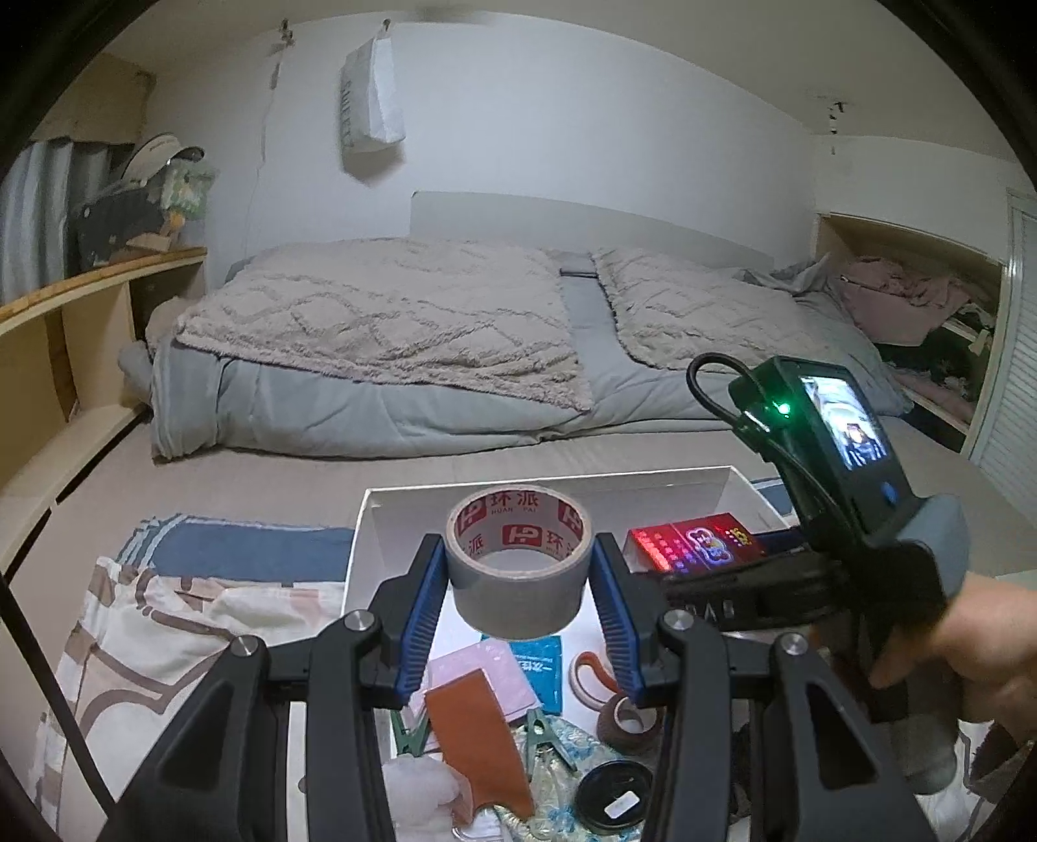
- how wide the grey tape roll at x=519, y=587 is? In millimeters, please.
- approx. 39 mm
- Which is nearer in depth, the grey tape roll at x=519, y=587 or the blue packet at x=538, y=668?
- the grey tape roll
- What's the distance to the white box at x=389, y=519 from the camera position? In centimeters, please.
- approx. 27.5 cm
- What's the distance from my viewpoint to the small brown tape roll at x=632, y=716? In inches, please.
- approx. 8.1 in
